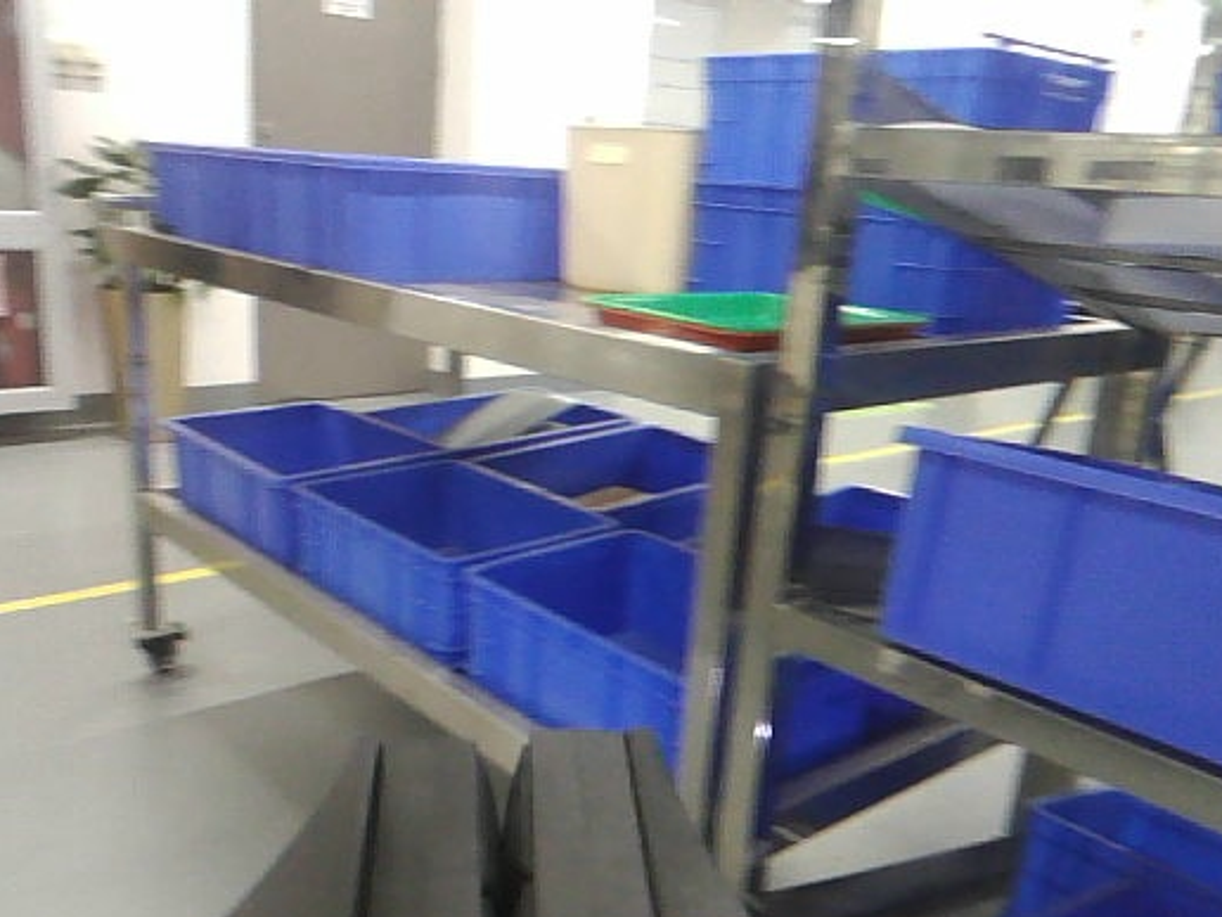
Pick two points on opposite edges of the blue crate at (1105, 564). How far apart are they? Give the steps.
Actual span ≈ 17.9 cm
Edge pixels: (1076, 707), (1125, 468)
Span in the image = sqrt((1125 - 1076)^2 + (707 - 468)^2) = 244 px
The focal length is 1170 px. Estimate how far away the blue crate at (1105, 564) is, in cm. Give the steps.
Depth = focal length * actual span / span in the image = 1170 * 17.9 / 244 = 85.8 cm
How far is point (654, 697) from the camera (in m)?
1.285
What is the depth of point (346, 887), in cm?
8.9
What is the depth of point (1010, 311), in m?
1.408
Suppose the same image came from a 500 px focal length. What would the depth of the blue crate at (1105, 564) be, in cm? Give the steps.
Depth = focal length * actual span / span in the image = 500 * 17.9 / 244 = 36.7 cm
